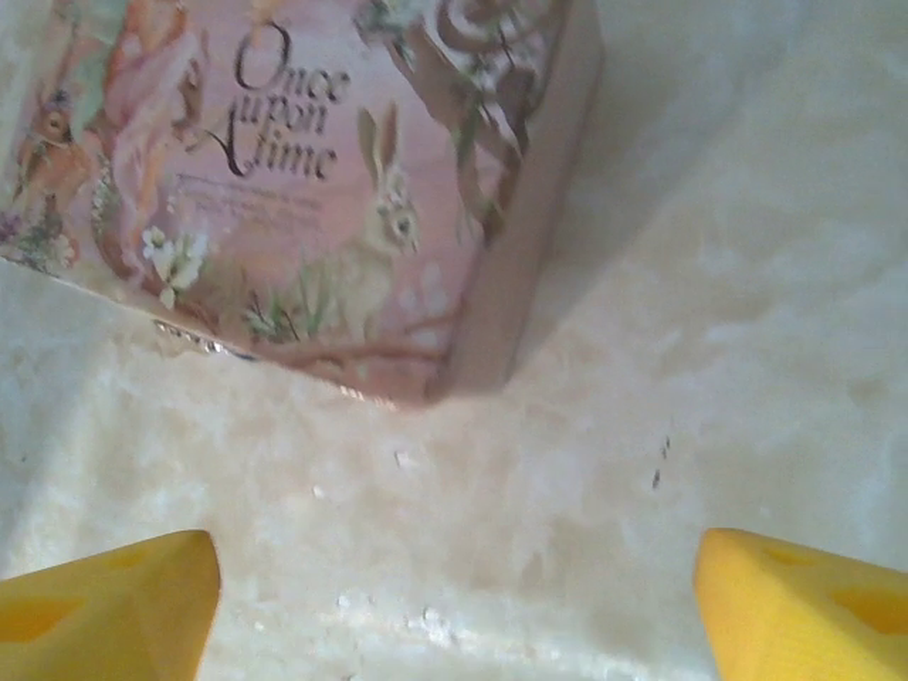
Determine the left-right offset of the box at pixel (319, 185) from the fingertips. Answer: For the box at pixel (319, 185): 4.8 cm left.
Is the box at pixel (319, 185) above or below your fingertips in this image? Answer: The box at pixel (319, 185) appears above the fingertips in the image.
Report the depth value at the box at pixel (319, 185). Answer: It's 19.8 cm away.
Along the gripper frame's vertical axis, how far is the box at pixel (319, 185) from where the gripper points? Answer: Moving 3.8 cm up aligns it.
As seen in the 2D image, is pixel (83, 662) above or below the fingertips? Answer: Pixel (83, 662) appears below the fingertips in the 2D image.
